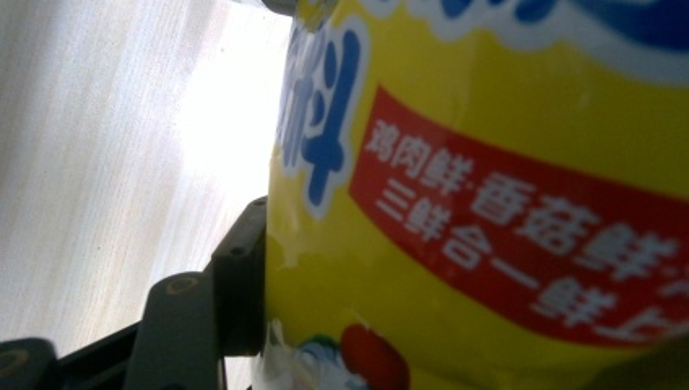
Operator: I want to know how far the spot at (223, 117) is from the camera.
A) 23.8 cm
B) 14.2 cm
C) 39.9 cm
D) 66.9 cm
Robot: A
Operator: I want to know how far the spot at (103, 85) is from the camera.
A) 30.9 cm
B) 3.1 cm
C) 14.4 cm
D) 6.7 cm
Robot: C
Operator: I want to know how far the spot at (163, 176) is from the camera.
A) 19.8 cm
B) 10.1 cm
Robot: A
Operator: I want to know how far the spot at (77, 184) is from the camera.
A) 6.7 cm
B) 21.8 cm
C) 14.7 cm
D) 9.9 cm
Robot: C
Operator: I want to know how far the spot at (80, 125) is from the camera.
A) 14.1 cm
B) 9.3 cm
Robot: A
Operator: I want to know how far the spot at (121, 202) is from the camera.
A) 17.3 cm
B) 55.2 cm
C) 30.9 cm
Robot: A
